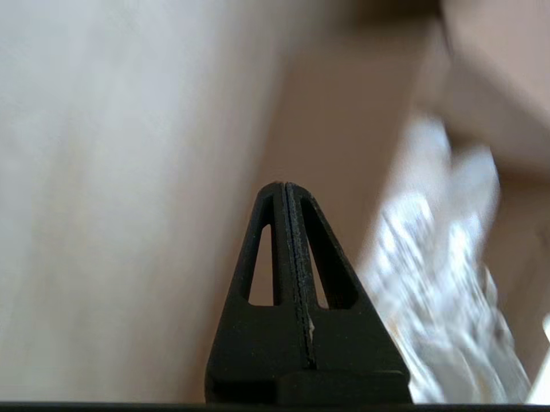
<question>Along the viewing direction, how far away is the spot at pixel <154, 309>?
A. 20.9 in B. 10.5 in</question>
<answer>B. 10.5 in</answer>
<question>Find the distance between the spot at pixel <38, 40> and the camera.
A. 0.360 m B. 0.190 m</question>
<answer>B. 0.190 m</answer>
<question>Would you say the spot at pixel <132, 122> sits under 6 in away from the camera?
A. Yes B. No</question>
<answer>B. No</answer>
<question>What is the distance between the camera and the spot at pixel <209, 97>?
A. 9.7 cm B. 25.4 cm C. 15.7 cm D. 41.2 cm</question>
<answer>B. 25.4 cm</answer>
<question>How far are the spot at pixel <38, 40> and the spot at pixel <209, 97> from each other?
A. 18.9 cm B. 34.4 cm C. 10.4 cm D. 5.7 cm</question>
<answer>C. 10.4 cm</answer>
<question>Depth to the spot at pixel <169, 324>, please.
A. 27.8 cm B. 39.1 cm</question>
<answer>A. 27.8 cm</answer>
